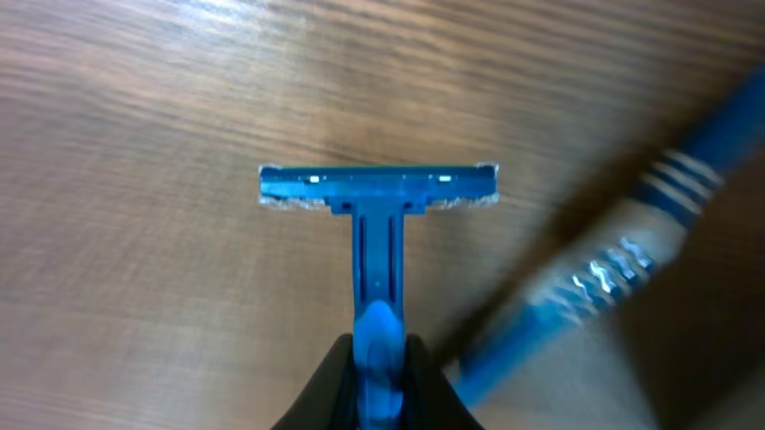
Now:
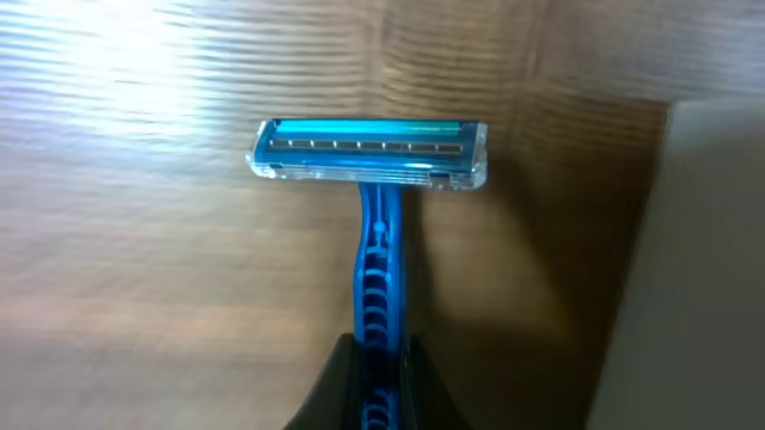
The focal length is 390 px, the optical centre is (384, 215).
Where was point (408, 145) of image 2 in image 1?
moved
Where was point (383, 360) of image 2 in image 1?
moved
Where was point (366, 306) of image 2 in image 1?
moved
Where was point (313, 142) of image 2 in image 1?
moved
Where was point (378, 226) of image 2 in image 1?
moved
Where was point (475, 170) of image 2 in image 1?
moved
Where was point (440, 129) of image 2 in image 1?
moved
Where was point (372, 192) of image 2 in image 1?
moved
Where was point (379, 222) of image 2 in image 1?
moved
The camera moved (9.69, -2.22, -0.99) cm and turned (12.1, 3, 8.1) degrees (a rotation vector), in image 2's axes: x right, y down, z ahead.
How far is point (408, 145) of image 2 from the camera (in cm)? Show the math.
In image 1: it moved, so can't triangulate
Depth by eye ≈ 7.6 cm
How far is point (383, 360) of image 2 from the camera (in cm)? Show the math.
In image 1: it moved, so can't triangulate
Depth by eye ≈ 8.6 cm
